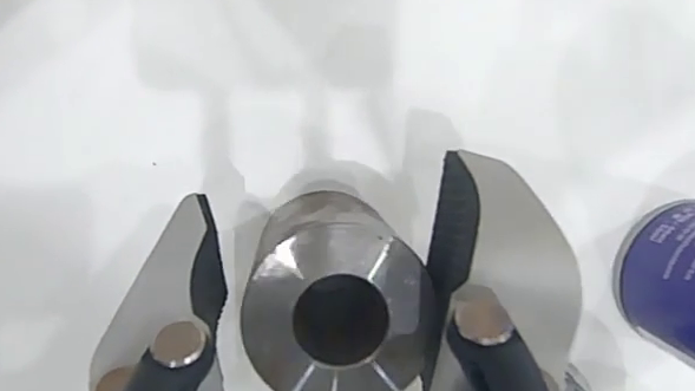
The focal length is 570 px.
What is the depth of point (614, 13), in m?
0.151
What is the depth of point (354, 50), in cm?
14.9
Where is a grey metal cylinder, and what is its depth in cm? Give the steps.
Pixel: (335, 305)
Opposite edges: (247, 281), (426, 326)
Size in the image = √((426 - 247)² + (326 - 281)²) = 185 px
Physical size ≈ 3.5 cm
Depth = focal length · physical size / size in the image = 570 · 3.5 / 185 = 10.8 cm
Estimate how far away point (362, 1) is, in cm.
14.7
